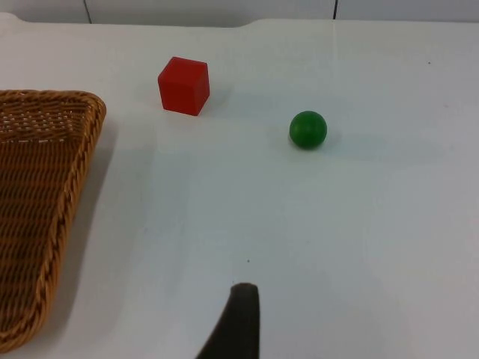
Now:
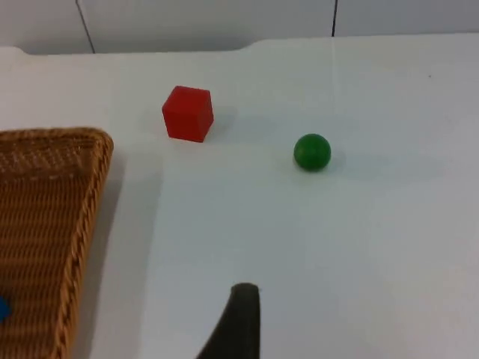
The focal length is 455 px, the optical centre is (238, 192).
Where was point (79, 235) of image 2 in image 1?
[66, 196]
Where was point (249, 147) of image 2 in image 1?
[244, 123]
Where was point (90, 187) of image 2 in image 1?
[81, 150]
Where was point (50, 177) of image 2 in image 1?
[39, 141]
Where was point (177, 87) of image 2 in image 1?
[173, 58]
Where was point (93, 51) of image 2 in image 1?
[90, 21]
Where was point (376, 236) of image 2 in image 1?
[367, 215]
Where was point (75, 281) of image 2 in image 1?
[60, 239]
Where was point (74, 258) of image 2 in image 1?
[60, 218]
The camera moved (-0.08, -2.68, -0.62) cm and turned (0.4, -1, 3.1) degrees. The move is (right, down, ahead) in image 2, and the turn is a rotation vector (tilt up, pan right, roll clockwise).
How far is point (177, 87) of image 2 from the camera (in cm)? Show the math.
Match in image 1: (173, 58)
Lens distortion: small
Corrected for the turn = (173, 58) rotated by (-0.4, 1, -3.1) degrees = (174, 65)
Disparity in y = 65 − 87 = -22 px
Pixels from centre = 65 − 192 = -127 px
Depth = (focal length × move down − pixels from centre × move ahead) ÷ disparity = (455 × (-2.68) − (-127) × (-0.62)) ÷ (-22) = (-1219.4 − 78.74) ÷ (-22) = -1298.14 ÷ (-22) = 59.0 cm
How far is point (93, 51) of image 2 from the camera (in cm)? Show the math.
Match in image 1: (90, 21)
Lens distortion: small
Corrected for the turn = (90, 21) rotated by (-0.4, 1, -3.1) degrees = (90, 34)
Disparity in y = 34 − 51 = -17 px
Pixels from centre = 34 − 192 = -158 px
Depth = (focal length × move down − pixels from centre × move ahead) ÷ disparity = (455 × (-2.68) − (-158) × (-0.62)) ÷ (-17) = (-1219.4 − 97.96) ÷ (-17) = -1317.36 ÷ (-17) = 77.5 cm
